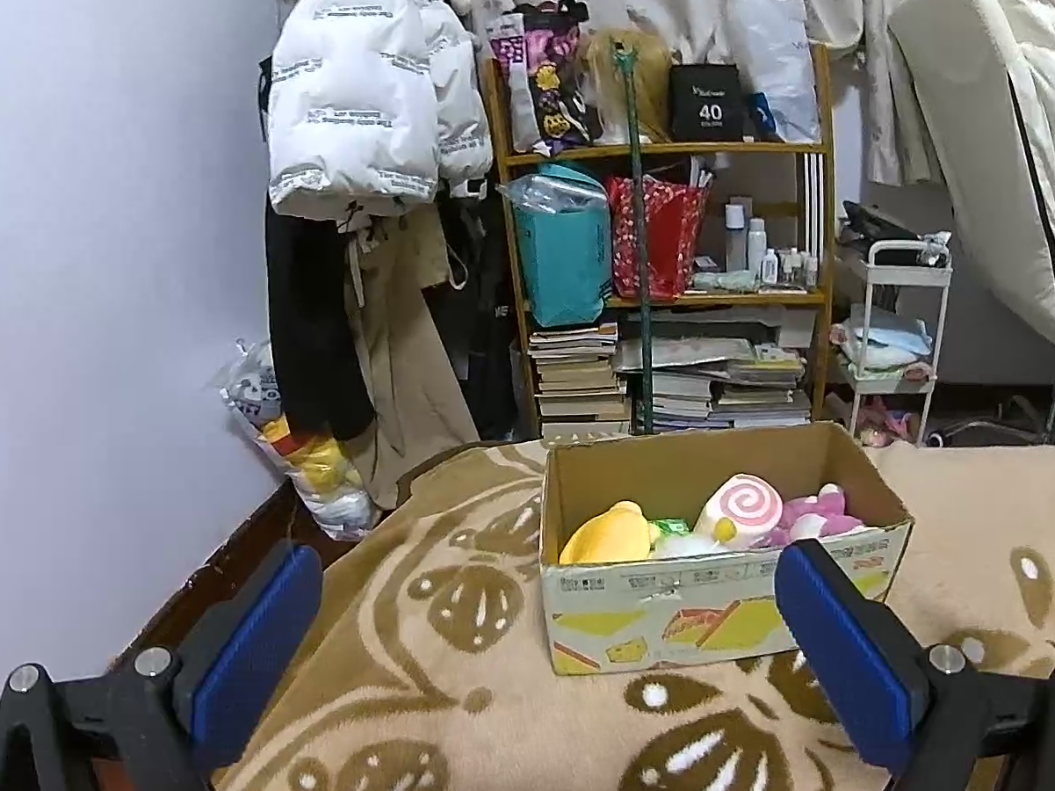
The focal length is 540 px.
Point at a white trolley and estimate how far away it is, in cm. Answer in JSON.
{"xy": [900, 333], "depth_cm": 98.3}
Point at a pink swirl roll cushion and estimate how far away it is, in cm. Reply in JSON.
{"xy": [740, 509], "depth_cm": 37.9}
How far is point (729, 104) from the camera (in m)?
0.94
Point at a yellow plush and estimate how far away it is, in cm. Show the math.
Position in the image: (608, 533)
Edge pixels: (571, 536), (653, 529)
Size in pixels = sqrt((653 - 571)^2 + (536 - 529)^2) = 82 px
Physical size: about 6.0 cm
Distance from the camera = focal length * physical size / size in pixels = 540 * 6.0 / 82 = 39.5 cm
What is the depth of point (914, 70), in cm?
86.5
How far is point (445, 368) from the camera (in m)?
1.16
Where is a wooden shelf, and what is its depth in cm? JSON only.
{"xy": [733, 299], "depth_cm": 110.0}
